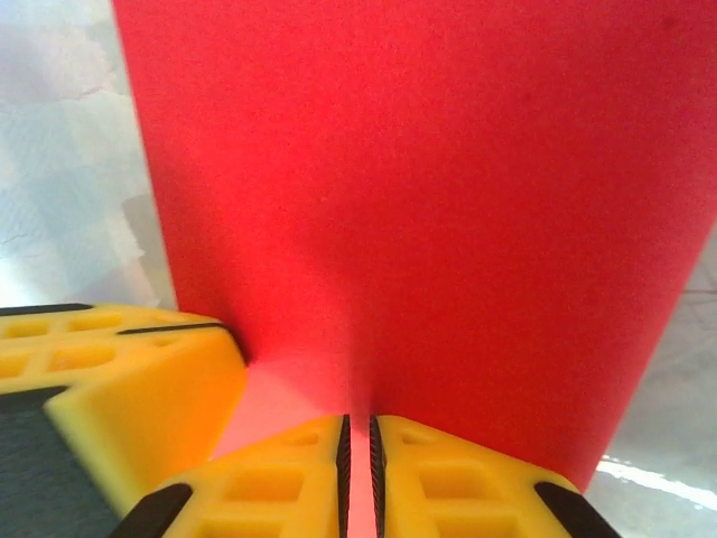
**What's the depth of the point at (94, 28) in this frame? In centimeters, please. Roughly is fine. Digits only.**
8

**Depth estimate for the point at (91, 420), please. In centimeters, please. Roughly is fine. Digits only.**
7

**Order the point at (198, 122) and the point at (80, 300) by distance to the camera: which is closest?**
point at (198, 122)

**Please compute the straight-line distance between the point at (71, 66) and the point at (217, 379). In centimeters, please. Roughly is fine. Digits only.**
7

